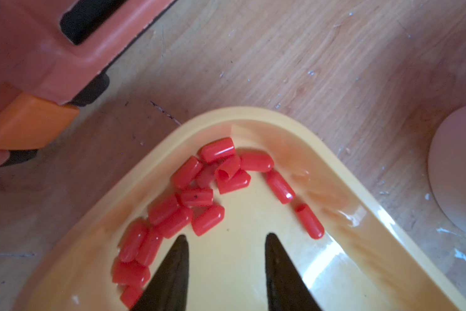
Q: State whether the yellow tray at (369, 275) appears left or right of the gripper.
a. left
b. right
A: b.
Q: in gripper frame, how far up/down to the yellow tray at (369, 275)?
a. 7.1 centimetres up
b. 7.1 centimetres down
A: b.
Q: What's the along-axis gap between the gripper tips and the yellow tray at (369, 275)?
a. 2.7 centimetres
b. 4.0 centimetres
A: a.
